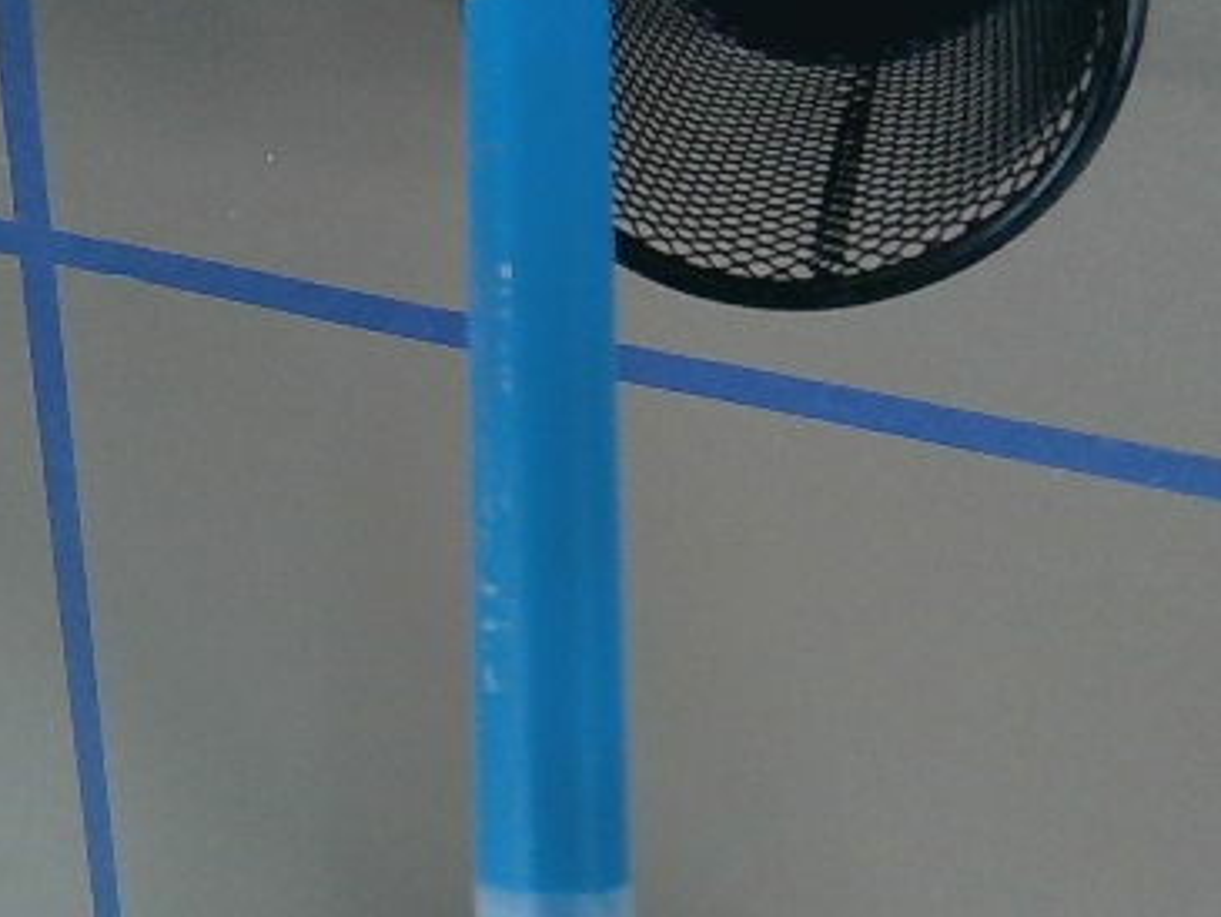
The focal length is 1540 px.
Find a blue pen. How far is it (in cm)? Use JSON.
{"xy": [550, 774], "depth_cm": 14.5}
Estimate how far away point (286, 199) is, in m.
0.36
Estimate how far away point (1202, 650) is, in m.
0.35
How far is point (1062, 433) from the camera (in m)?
0.33
